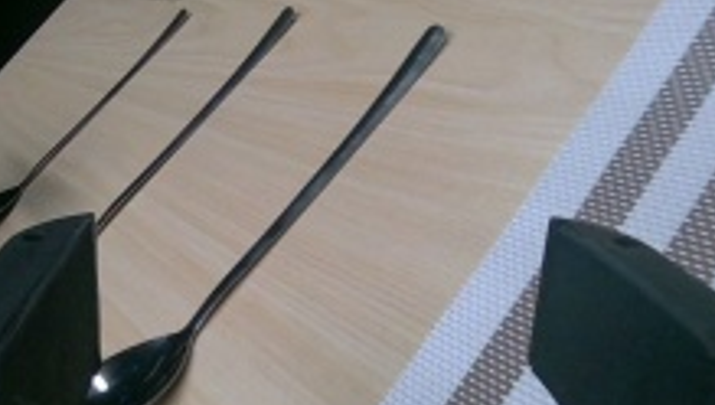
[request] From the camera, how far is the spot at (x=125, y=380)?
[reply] 0.205 m.
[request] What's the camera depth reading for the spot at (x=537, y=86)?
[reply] 0.213 m.
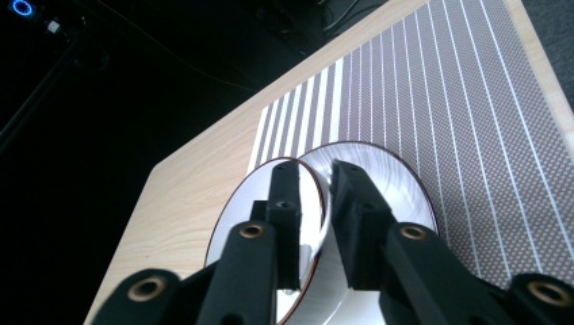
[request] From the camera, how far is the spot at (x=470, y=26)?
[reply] 0.235 m.
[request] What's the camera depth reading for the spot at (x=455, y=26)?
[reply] 0.246 m.
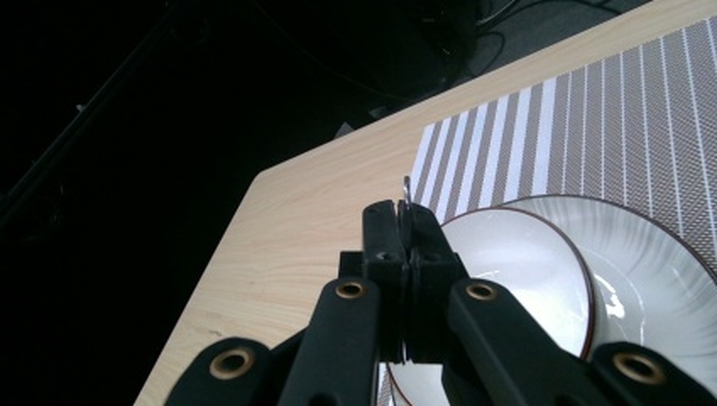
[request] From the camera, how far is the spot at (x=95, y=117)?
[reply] 1.091 m.
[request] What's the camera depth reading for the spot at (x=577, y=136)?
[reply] 0.285 m.
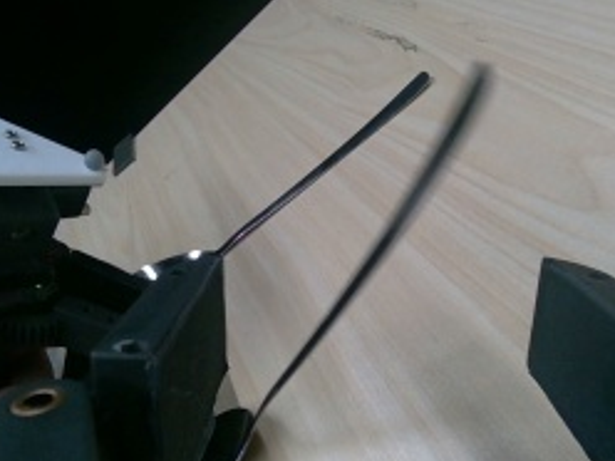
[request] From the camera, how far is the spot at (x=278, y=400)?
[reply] 0.198 m.
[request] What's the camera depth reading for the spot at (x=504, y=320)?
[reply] 0.162 m.
